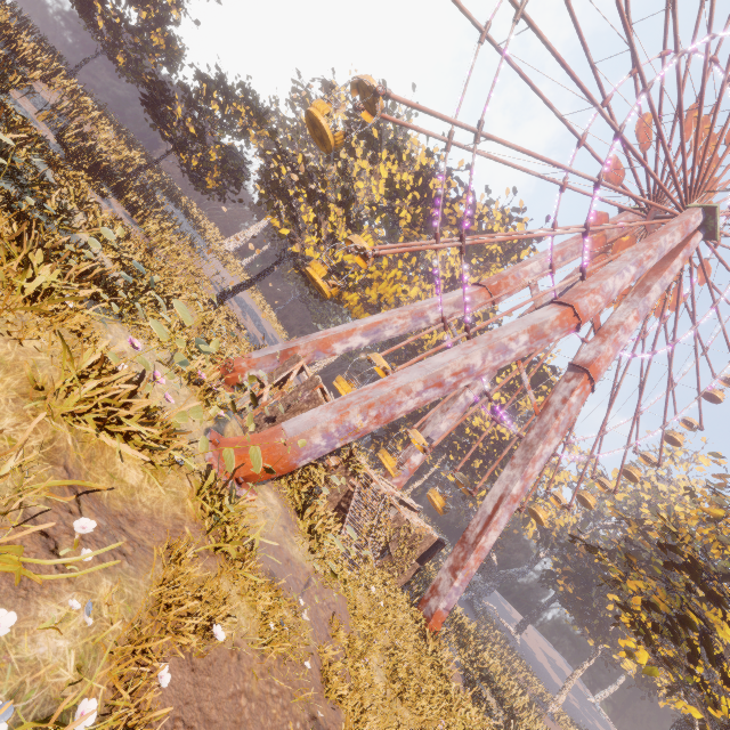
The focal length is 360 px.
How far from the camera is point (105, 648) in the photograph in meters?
4.02

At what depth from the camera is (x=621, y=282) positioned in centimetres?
1823

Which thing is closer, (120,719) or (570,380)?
(120,719)

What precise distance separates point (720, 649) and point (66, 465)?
1917 cm

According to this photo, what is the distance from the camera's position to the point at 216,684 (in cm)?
546

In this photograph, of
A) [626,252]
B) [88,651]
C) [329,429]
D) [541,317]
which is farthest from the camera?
[626,252]

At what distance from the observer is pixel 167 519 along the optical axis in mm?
7391

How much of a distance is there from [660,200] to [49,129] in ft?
115

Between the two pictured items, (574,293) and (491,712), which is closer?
(574,293)

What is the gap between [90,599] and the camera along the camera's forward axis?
389cm

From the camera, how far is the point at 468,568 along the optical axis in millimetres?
19078

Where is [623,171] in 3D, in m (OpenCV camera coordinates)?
(15.05, -11.26, 21.27)

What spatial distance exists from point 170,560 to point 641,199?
85.2 feet

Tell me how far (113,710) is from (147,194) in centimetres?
3599

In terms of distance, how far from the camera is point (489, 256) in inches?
2025

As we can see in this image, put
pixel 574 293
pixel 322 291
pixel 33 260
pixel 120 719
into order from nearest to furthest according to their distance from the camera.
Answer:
pixel 120 719, pixel 33 260, pixel 322 291, pixel 574 293

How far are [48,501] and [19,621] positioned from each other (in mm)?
1653

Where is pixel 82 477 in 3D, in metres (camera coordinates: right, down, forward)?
(-4.70, 1.87, 6.07)

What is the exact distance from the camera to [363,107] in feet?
48.0

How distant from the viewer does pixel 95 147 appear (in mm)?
23578

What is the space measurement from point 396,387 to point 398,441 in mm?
31045

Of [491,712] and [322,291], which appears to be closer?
[322,291]

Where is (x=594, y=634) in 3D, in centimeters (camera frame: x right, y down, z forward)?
(2700, 3169, 4288)
